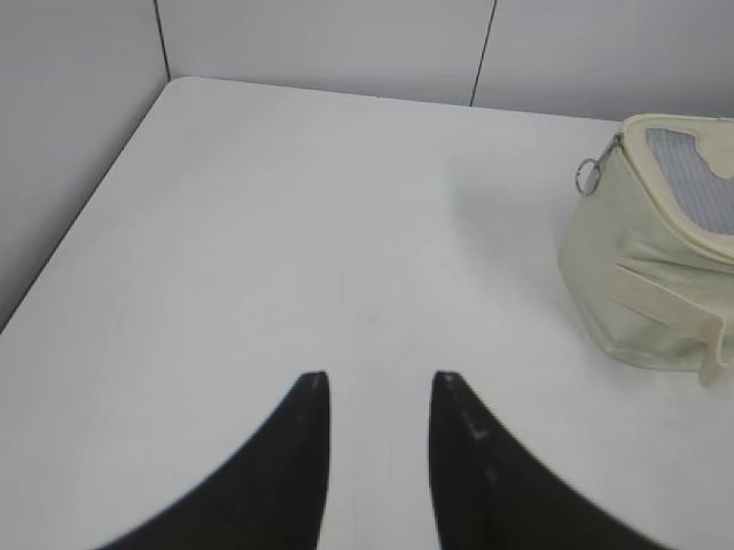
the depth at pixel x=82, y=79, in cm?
Pixel x=82, y=79 lies at roughly 50.0 cm from the camera.

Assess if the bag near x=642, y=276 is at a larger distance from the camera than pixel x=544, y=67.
nope

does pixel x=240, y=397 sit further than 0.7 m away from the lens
nope

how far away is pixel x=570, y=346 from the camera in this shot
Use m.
Relative to the camera, pixel x=570, y=346 sits at a depth of 0.436 m.

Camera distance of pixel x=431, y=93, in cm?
Along the camera's viewing axis, pixel x=431, y=93 is 68.9 cm out.

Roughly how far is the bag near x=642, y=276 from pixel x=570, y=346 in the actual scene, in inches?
In the real scene, the bag near x=642, y=276 and pixel x=570, y=346 are separated by 3.3 in, point to point.

